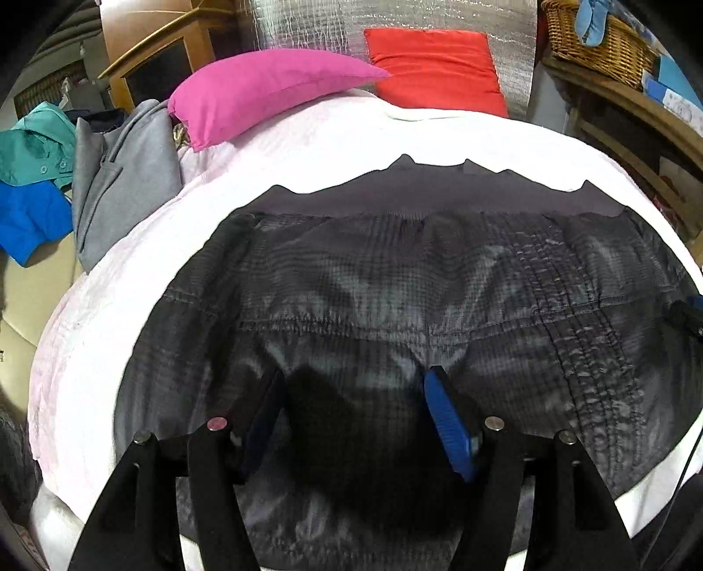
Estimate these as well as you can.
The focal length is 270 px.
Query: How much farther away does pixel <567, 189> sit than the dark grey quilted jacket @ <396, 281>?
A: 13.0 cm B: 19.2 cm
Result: A
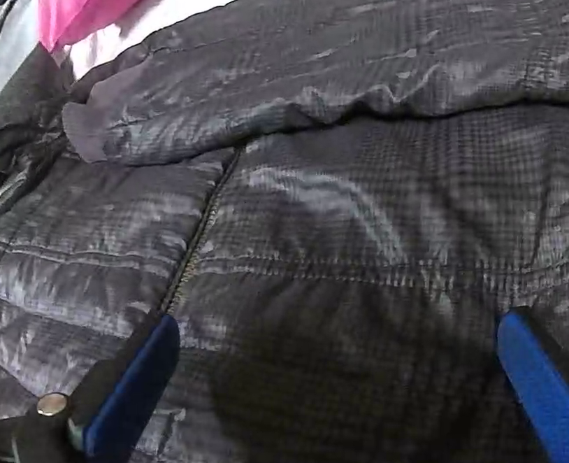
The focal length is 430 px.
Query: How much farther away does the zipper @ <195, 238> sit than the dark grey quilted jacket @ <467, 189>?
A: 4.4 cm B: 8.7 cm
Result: A
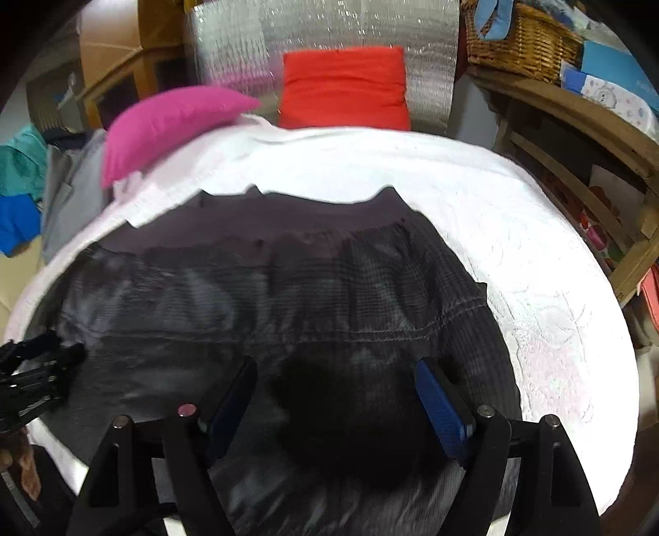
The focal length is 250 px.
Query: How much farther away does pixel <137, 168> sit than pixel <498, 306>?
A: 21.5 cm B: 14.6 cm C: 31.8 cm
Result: A
